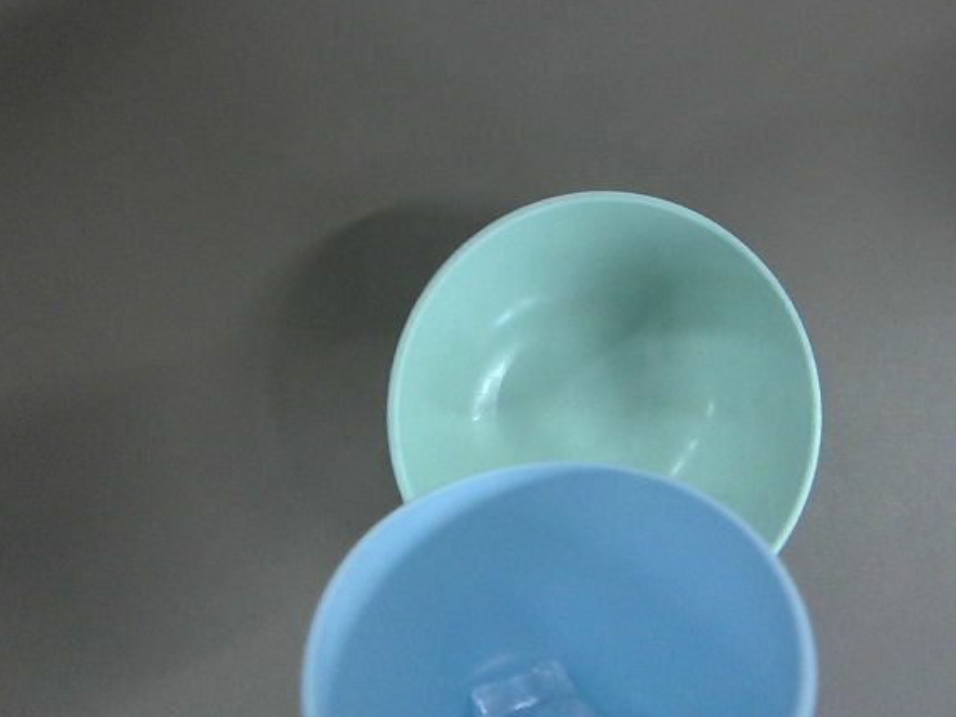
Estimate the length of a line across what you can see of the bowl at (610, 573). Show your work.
Real size ≈ 9.5 cm
Edges: (325, 589), (796, 589)
Size in the image = 796 − 325 = 471 px
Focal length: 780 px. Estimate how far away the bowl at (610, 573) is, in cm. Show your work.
Depth = focal length × real size / size in the image = 780 × 9.5 / 471 = 15.7 cm
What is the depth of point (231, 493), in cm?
26.5
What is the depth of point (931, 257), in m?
0.311
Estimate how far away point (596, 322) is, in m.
0.284
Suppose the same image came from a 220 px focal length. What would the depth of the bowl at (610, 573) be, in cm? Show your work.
Depth = focal length × real size / size in the image = 220 × 9.5 / 471 = 4.4 cm
